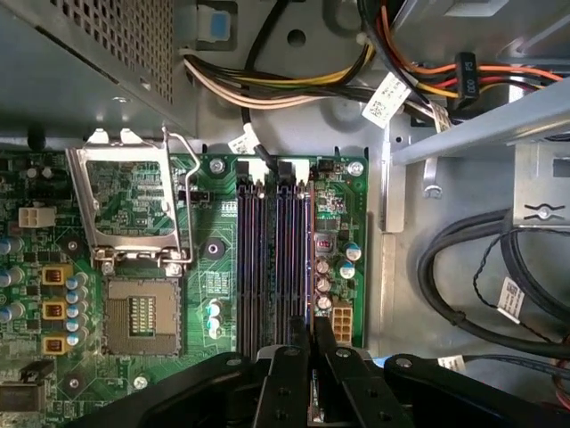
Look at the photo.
Operator: Would you mind estimating how wide the open processor socket is?
Robot: I'd estimate 4.0 centimeters.
Operator: what is distance between the ram at x=308, y=259 and the open processor socket at x=137, y=311
Robot: roughly 9.6 centimeters
